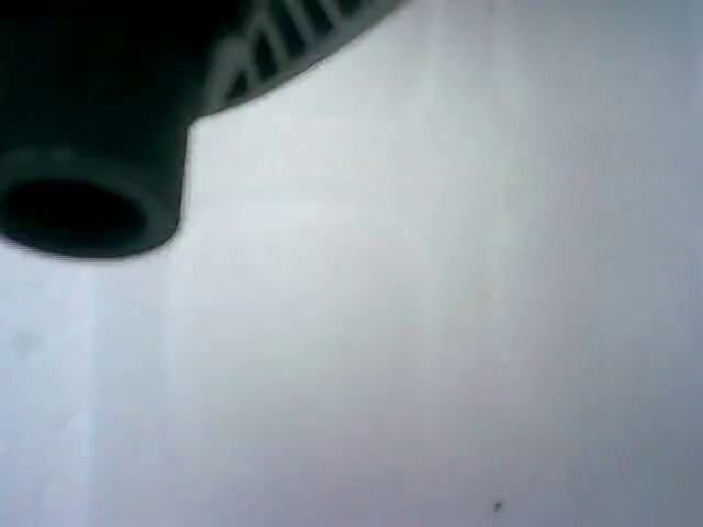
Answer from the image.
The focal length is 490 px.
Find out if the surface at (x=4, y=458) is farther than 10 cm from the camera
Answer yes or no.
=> yes
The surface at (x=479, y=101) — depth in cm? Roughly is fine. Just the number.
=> 22
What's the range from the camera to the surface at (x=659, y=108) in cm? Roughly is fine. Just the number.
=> 22
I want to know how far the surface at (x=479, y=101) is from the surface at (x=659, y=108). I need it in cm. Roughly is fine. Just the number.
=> 8
